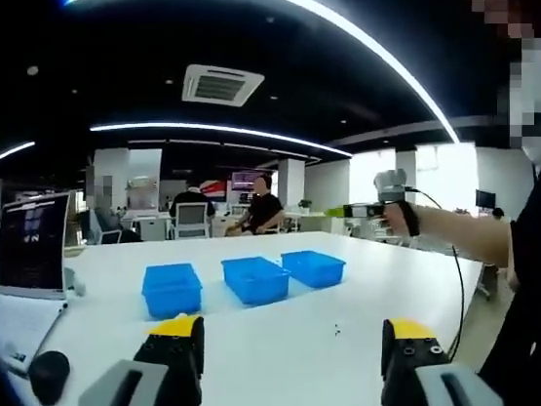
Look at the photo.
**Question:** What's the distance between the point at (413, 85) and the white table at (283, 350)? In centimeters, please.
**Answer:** My estimate is 284.9cm.

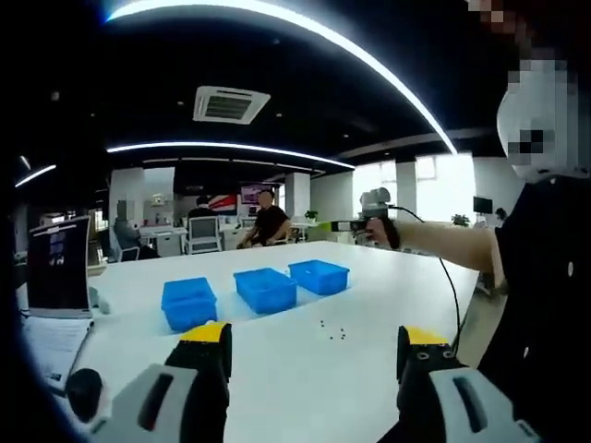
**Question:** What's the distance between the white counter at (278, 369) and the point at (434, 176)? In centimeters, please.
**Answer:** My estimate is 501.7cm.

